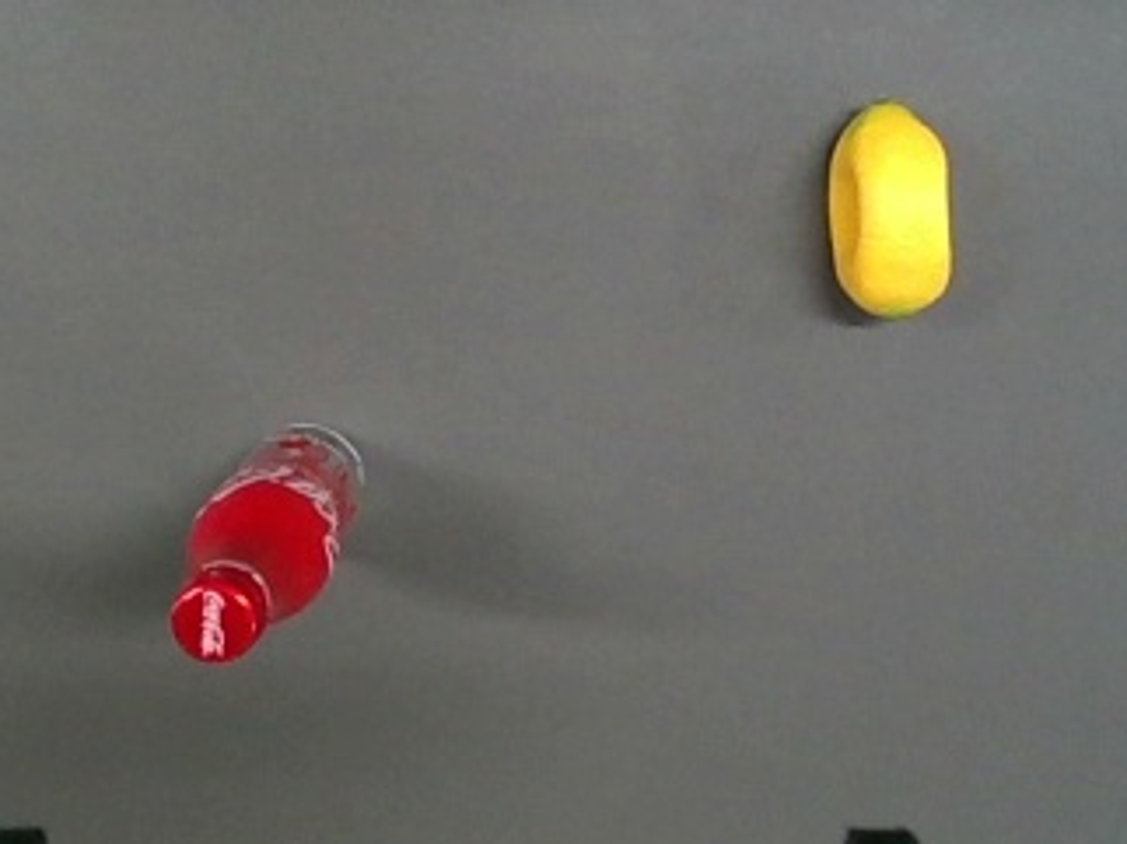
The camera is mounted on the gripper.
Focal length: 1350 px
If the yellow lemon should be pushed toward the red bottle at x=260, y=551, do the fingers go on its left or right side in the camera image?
right
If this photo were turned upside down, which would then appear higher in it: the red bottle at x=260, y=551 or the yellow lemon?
the red bottle
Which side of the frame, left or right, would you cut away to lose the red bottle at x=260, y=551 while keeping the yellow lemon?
left
